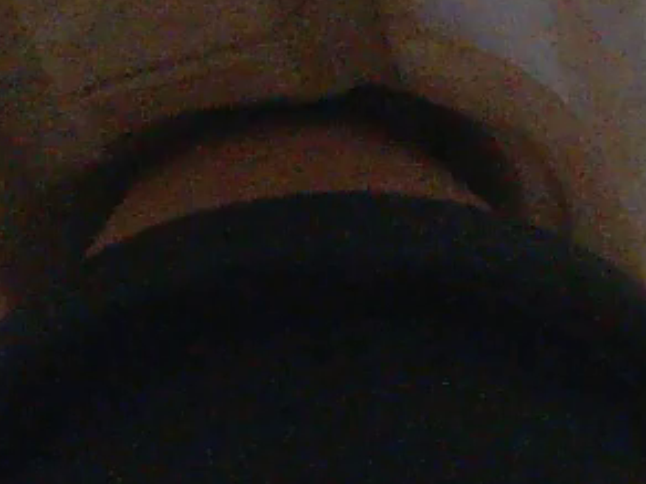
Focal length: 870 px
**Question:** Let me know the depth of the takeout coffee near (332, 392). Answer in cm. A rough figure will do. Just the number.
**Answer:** 7

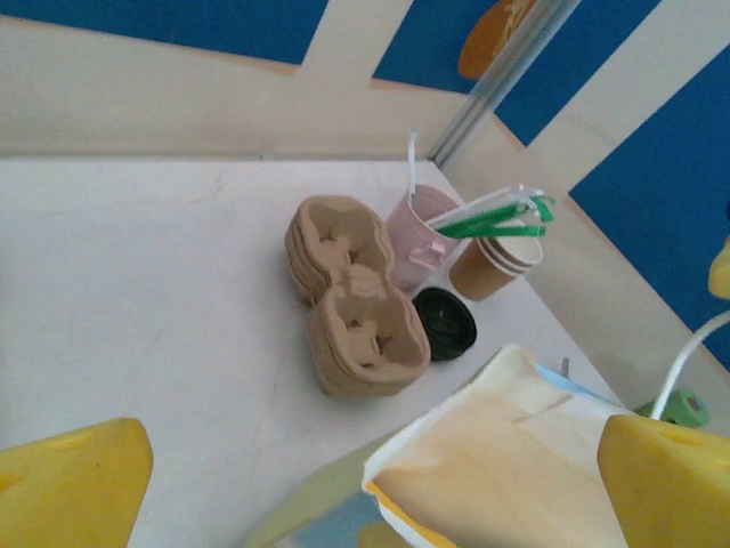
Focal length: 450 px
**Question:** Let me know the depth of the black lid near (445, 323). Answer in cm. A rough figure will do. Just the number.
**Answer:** 56

